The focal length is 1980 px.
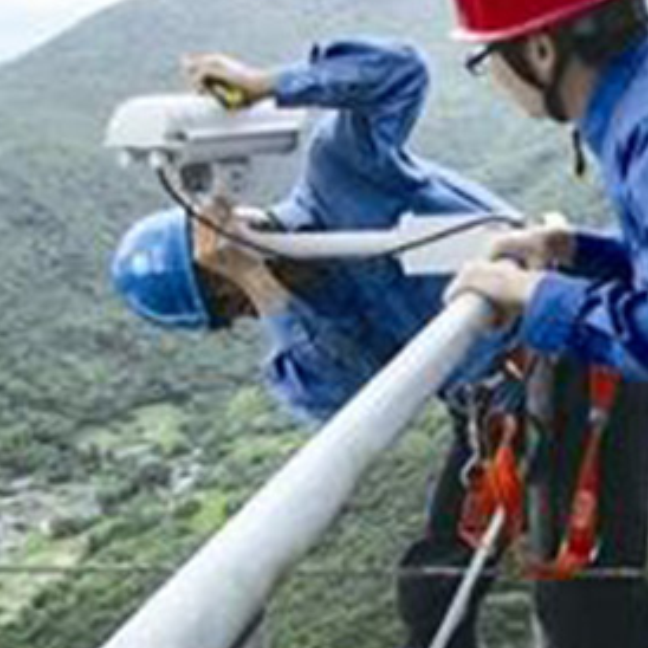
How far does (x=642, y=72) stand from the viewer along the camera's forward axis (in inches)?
51.6

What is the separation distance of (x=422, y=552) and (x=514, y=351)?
0.36 m

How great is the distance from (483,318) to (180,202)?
73cm

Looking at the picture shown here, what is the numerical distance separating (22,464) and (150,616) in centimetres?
1620

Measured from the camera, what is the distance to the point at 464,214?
6.65 ft

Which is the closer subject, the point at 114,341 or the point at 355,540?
the point at 355,540

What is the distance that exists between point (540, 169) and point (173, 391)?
8724 millimetres

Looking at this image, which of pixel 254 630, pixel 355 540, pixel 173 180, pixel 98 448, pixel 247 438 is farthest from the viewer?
pixel 98 448

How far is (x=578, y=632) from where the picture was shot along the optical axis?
1.96 metres

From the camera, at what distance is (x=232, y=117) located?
1.97 metres

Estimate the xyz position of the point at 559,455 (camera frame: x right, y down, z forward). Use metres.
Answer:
(0.23, 0.13, 1.97)

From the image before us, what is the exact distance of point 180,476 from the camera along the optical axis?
1483cm

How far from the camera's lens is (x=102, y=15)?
16.5m

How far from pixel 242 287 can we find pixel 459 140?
27.1 ft

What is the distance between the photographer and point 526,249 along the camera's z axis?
4.81 ft

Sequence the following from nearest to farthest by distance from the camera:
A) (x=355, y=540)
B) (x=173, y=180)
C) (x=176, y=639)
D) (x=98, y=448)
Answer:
(x=176, y=639) → (x=173, y=180) → (x=355, y=540) → (x=98, y=448)

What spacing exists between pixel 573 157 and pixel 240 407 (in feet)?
44.2

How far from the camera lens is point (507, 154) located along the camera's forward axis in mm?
9407

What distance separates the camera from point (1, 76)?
18669 millimetres

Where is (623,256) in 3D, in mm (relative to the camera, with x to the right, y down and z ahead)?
(238, -54, 1580)

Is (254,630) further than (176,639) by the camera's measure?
Yes

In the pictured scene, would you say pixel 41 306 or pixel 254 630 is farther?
pixel 41 306

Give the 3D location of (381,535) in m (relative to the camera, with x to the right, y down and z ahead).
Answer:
(0.10, 0.36, 3.35)
